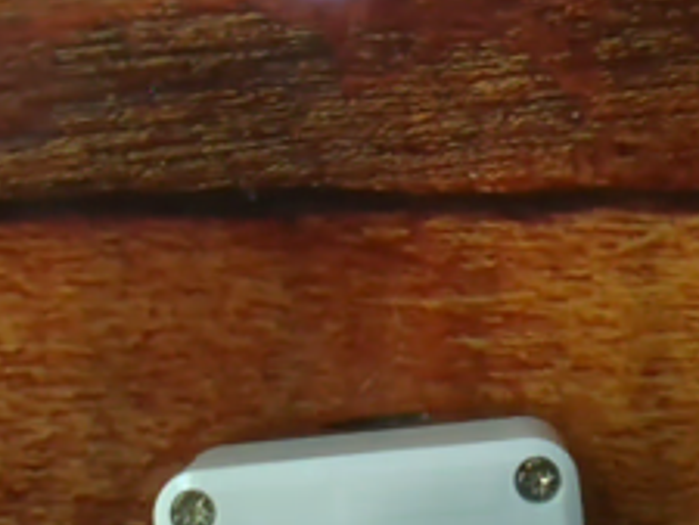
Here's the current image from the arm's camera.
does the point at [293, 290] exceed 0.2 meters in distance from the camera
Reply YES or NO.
YES

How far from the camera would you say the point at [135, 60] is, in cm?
31.5

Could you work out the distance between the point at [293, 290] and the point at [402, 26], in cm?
6.4

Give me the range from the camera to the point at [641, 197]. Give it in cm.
30.6

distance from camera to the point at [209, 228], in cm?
31.3

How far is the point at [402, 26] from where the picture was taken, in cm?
31.1

